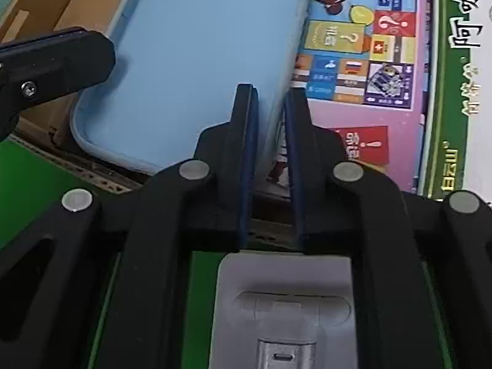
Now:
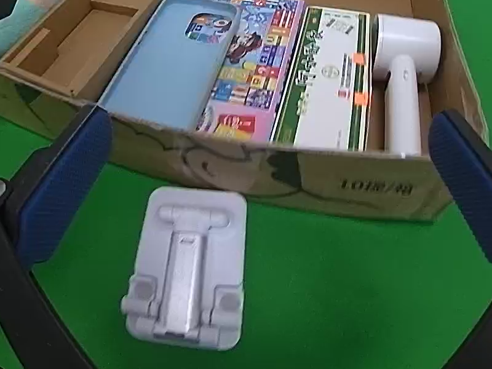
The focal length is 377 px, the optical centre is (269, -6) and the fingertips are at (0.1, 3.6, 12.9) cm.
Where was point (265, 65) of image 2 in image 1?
[390, 10]
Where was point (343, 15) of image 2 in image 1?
out of view
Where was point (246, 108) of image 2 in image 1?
[369, 110]
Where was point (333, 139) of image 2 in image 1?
out of view
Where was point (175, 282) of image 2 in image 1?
out of view
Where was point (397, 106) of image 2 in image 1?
out of view
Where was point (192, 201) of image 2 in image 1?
[286, 279]
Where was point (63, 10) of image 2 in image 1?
out of view
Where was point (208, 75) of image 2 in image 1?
[289, 37]
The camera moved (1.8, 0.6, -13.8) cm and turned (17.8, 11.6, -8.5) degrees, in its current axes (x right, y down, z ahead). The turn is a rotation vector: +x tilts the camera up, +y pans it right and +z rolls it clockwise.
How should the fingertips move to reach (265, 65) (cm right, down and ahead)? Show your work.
In image 1: (390, 10)
Lens distortion: small
Without the rotation = (390, 10) rotated by (-17.8, -11.6, 8.5) degrees = (302, 143)
Disparity in y = 143 - 65 = 78 px
Pixels from centre = 143 - (-6) = 149 px
Depth = (focal length * move down - pixels from centre * move ahead) / disparity = (377 * 0.6 - 149 * (-13.8)) / 78 = (226.2 - (-2056.2)) / 78 = 2282.4 / 78 = 29.3 cm
Right of the camera = (x - centre x) * depth / focal length = (265 - 269) * 29.3 / 377 = -0.3 cm
Down from the camera = (y - centre y) * depth / focal length = (65 - (-6)) * 29.3 / 377 = 5.5 cm
Offset = (right, down, depth) - fingertips = (-0.3, 5.5, 29.3) - (0.1, 3.6, 12.9) = (-0.4, 1.9, 16.4) cm
Between the fingers? no
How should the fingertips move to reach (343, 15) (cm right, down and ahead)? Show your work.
In image 1: out of view, so can't triangulate
Estimated depth: about 34.3 cm
Right of the camera: about 6.9 cm
Down from the camera: about 2.0 cm
Offset = (right, down, depth) - fingertips = (6.9, 2.0, 34.3) - (0.1, 3.6, 12.9) = (6.8, -1.6, 21.4) cm
Between the fingers? no
